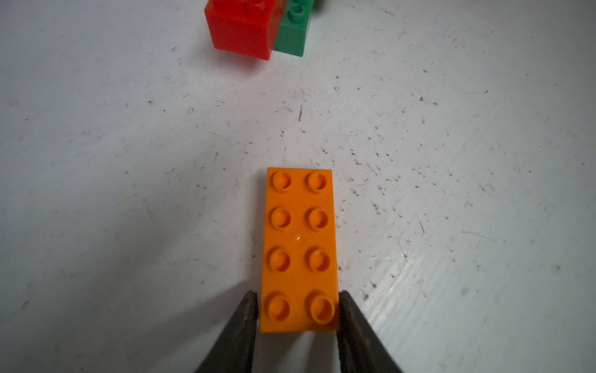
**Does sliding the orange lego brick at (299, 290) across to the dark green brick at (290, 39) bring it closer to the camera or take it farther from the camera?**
farther

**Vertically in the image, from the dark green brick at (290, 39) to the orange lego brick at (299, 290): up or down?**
down

